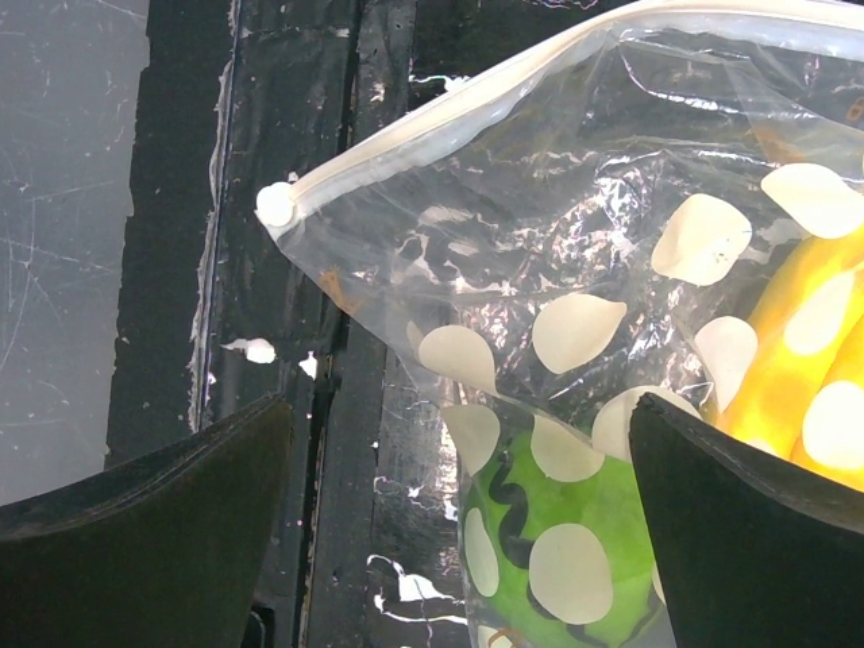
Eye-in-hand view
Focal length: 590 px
Input: How far is the yellow banana at (860, 419) laterally from where the fingertips are? A rough figure will do.
Output: right: 14 centimetres
